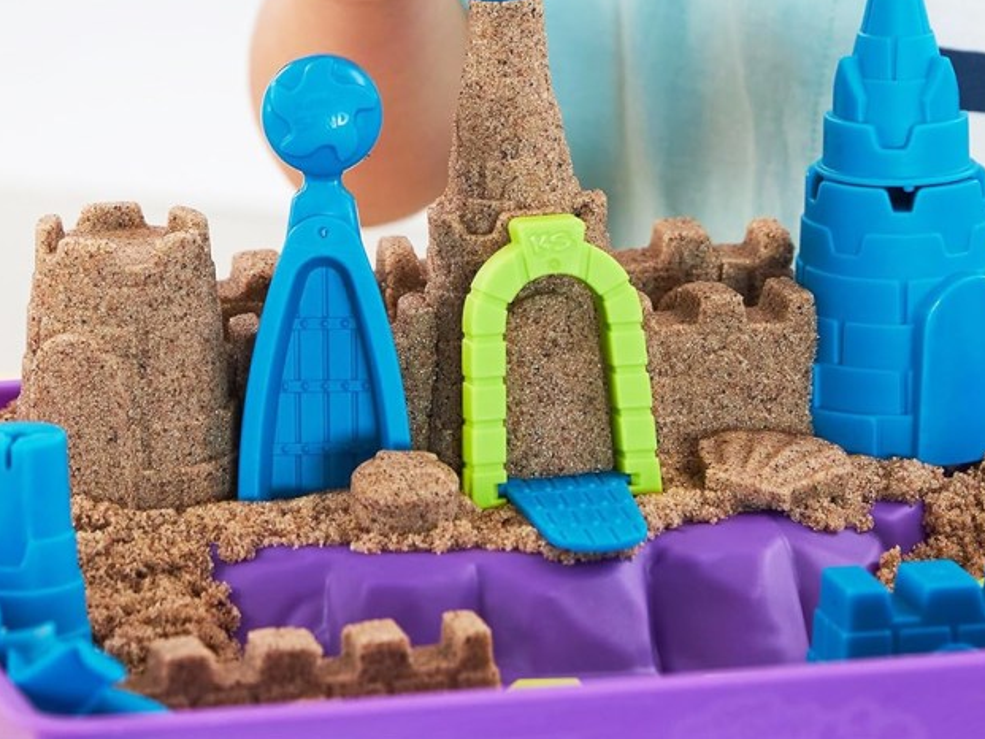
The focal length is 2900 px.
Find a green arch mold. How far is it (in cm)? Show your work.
Position in the image: (490, 352)
Edges: (503, 498), (548, 216)
Size in the image = √((548 - 503)² + (498 - 216)²) = 286 px
Actual size ≈ 5.5 cm
Depth = focal length · actual size / size in the image = 2900 · 5.5 / 286 = 55.8 cm
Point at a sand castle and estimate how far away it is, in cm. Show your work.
Position in the image: (548, 330)
Edges: (27, 356), (795, 286)
Size in the image = √((795 - 27)² + (356 - 286)²) = 771 px
Actual size ≈ 14.9 cm
Depth = focal length · actual size / size in the image = 2900 · 14.9 / 771 = 56.0 cm
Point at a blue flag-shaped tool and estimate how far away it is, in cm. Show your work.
Position in the image: (321, 300)
Edges: (314, 490), (327, 56)
Size in the image = √((327 - 314)² + (490 - 56)²) = 434 px
Actual size ≈ 8.2 cm
Depth = focal length · actual size / size in the image = 2900 · 8.2 / 434 = 54.8 cm
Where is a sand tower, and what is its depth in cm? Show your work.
Position in the image: (130, 356)
Edges: (99, 206), (162, 505)
Size in the image = √((162 - 99)² + (505 - 206)²) = 306 px
Actual size ≈ 5.7 cm
Depth = focal length · actual size / size in the image = 2900 · 5.7 / 306 = 54.0 cm
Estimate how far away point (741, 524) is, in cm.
54.8
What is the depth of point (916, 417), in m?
0.57
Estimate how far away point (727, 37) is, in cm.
75.8
